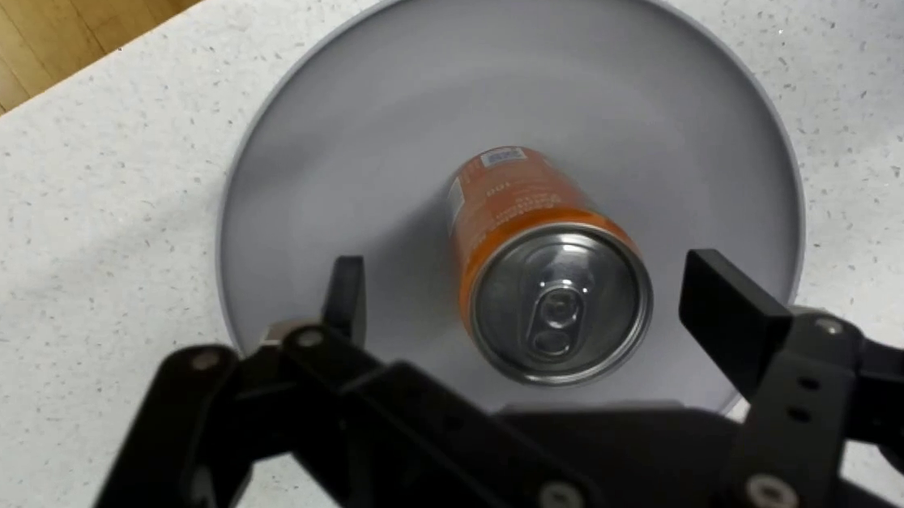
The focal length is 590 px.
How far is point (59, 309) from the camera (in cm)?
28.4
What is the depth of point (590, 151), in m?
0.26
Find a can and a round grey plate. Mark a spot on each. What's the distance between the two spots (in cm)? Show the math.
Can: pixel (556, 286), depth: about 16.3 cm
Round grey plate: pixel (546, 61), depth: about 25.1 cm
Difference across the image: about 8.7 cm
Depth difference = 25.1 - 16.3 = 8.8 cm
Straight-line distance = sqrt(difference across the image^2 + depth difference^2) = sqrt(8.7^2 + 8.8^2) = 12.4 cm
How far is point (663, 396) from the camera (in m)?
0.30
